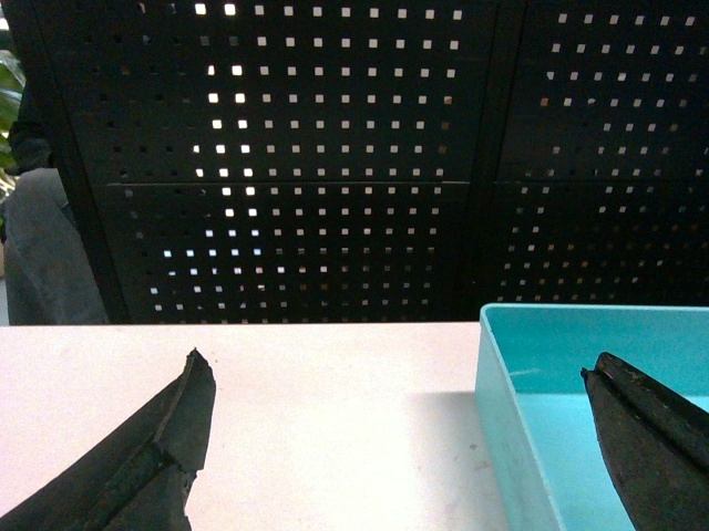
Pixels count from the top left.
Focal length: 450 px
3D dist the spot at [348, 189] to the spot at [185, 438] (metres): 0.648
farther from camera (the spot at [58, 147] vs the spot at [185, 438]): spot at [58, 147]
real distance the spot at [376, 392] to the spot at [58, 147] (metres): 0.562
measured depth of the spot at [304, 448] (metres): 0.384
measured depth of the spot at [376, 392] (metres): 0.439
spatial distance the spot at [515, 219] to the spot at [304, 448] (metres): 0.543
